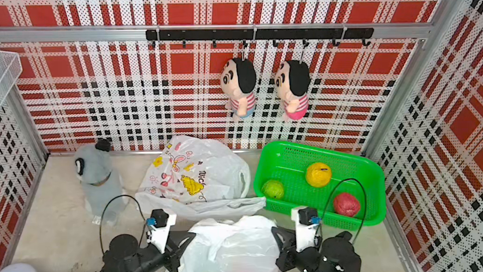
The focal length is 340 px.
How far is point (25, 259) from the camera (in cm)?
97.8
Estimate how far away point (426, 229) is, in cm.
98.3
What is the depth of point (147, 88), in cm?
108.6
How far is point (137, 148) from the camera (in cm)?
129.0
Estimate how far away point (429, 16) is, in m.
0.903
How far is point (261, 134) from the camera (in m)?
1.251
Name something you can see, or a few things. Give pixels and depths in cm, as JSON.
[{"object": "green apple", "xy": [272, 188], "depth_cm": 104.7}, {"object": "red apple", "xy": [346, 204], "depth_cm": 101.2}, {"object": "yellow apple", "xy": [318, 173], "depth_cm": 108.8}, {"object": "pink-dressed hanging doll", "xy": [292, 80], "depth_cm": 93.8}, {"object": "black hook rail", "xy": [334, 36], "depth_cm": 90.2}, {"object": "blue-dressed hanging doll", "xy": [238, 77], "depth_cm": 92.5}]
